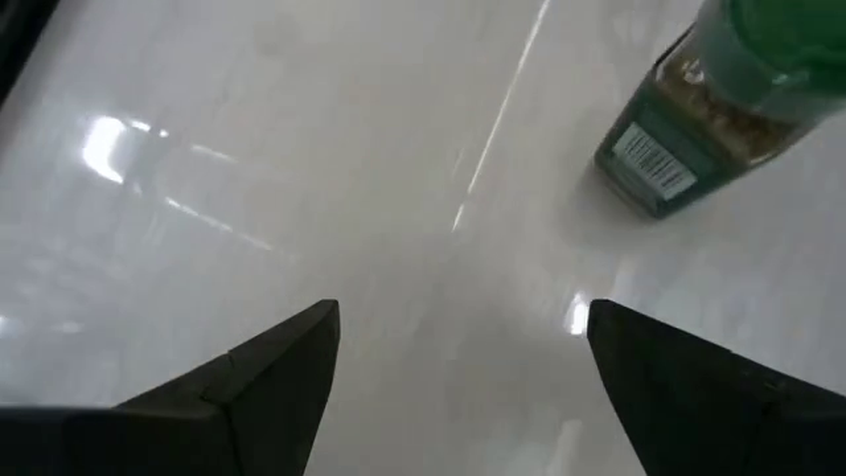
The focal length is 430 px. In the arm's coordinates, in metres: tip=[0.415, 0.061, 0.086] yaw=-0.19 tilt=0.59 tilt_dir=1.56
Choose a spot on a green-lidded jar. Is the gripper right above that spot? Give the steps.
Green-lidded jar: pixel (742, 87)
Spot straight below the gripper: (473, 328)
Offset right in the image: about 0.070 m
Offset up in the image: about 0.055 m
Image right, in the arm's axes = (cos(yaw), sin(yaw)) = (cos(-0.19), sin(-0.19)) = (0.982, -0.189)
Image up, in the arm's axes = (-sin(yaw), cos(yaw)) = (0.189, 0.982)
Move = offset right * image right + offset up * image up = 0.070 * (0.982, -0.189) + 0.055 * (0.189, 0.982) = (0.079, 0.041) m
New position = tip + move = (0.415, 0.061) + (0.079, 0.041) = (0.494, 0.102) m
Distance to move = sqrt(0.079^2 + 0.041^2) = 0.089 m
Lined up (within 0.02 m)? 0.089 >= 0.02, so no
